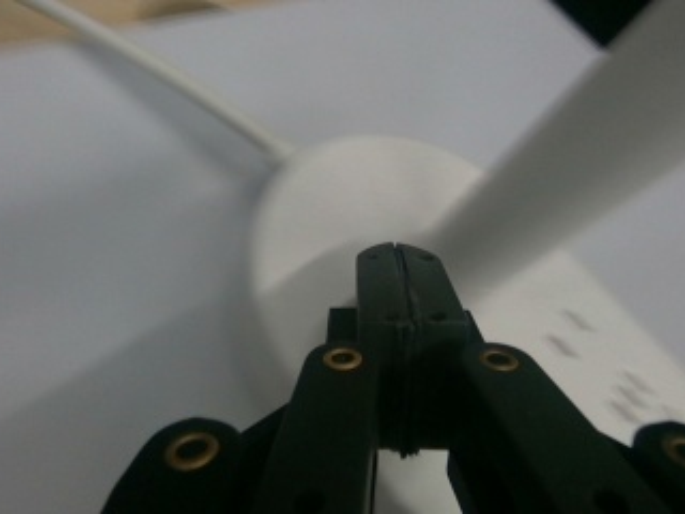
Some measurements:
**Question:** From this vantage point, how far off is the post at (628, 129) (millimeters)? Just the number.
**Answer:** 70

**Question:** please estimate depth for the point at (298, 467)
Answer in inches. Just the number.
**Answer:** 2.0

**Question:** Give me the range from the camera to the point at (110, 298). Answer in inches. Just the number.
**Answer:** 4.7

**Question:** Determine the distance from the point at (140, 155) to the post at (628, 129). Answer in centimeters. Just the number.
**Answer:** 12.9

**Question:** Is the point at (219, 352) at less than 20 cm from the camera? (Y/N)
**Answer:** Y

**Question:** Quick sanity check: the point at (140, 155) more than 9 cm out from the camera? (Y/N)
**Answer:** Y

